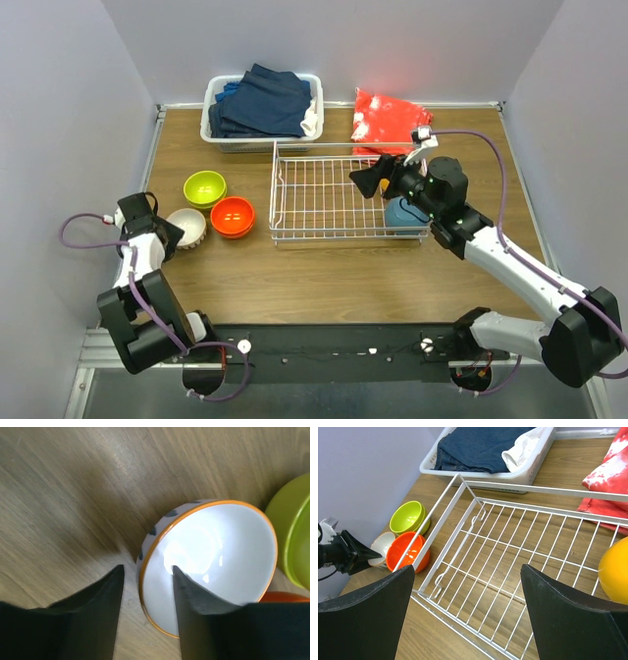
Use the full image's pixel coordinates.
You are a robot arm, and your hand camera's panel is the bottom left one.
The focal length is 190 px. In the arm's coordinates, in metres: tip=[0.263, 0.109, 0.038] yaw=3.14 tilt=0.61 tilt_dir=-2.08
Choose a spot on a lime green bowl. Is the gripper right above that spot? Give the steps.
Lime green bowl: at (290, 538)
Going straight down, the gripper lands at: (140, 557)
Offset right in the image ≈ 0.104 m
Offset up in the image ≈ 0.024 m
Image right, in the arm's axes = (cos(yaw), sin(yaw)) = (cos(3.14), sin(3.14)) = (-1.000, 0.002)
Image up, in the arm's axes = (-sin(yaw), cos(yaw)) = (-0.002, -1.000)
Move = offset right × image right + offset up × image up = 0.104 × (-1.000, 0.002) + 0.024 × (-0.002, -1.000) = (-0.104, -0.024) m
New position = tip + move = (0.263, 0.109) + (-0.104, -0.024) = (0.159, 0.085) m
Distance to move = √((-0.104)² + (-0.024)²) = 0.107 m
Lined up (within 0.02 m)? 0.107 ≥ 0.02, so no
